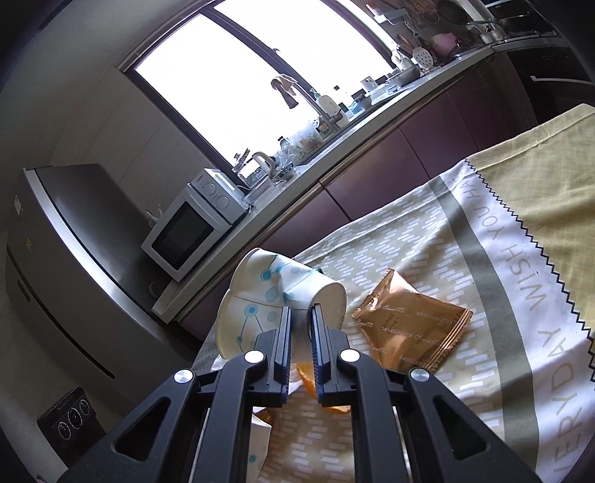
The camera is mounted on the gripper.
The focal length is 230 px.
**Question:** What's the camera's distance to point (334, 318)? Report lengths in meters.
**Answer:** 0.149 m.

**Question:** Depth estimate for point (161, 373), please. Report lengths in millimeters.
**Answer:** 744 mm.

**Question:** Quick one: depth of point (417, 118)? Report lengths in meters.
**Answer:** 0.621 m.

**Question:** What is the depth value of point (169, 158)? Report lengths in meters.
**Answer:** 1.053 m.

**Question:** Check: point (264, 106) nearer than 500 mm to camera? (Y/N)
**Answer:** N.

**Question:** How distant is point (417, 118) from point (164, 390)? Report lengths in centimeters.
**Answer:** 90.9 cm.

